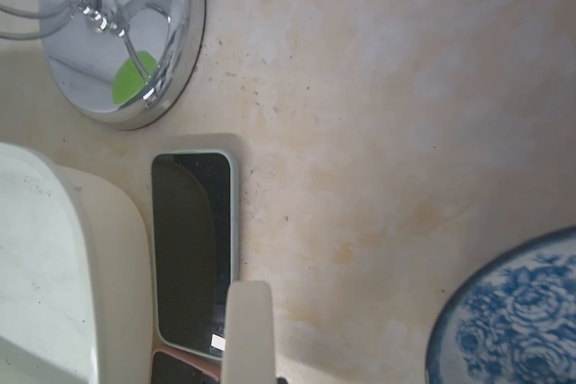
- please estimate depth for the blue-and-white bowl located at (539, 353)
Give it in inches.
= 5.5
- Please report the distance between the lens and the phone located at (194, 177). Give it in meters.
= 0.205
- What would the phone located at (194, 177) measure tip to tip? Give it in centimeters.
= 15.1
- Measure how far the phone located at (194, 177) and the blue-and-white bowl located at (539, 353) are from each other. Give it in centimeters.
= 22.1
